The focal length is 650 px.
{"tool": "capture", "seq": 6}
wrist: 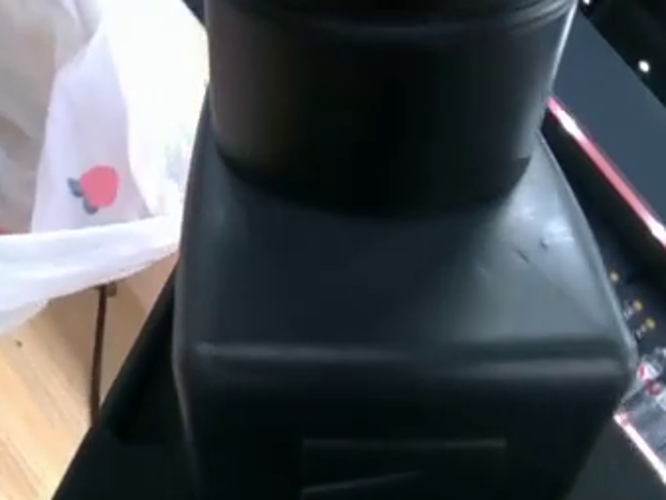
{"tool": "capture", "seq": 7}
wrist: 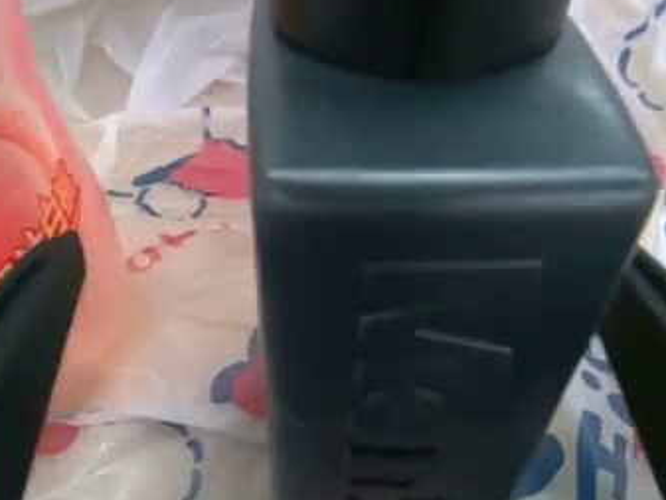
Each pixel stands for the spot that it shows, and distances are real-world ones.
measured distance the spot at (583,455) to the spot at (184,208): 122 millimetres
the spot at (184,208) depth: 189 millimetres
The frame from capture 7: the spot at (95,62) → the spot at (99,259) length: 132 millimetres
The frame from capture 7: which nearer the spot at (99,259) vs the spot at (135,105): the spot at (99,259)
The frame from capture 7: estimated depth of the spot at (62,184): 111 millimetres
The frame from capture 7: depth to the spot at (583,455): 131 millimetres
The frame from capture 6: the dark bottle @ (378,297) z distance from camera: 57 millimetres
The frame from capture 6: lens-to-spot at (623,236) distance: 1954 millimetres
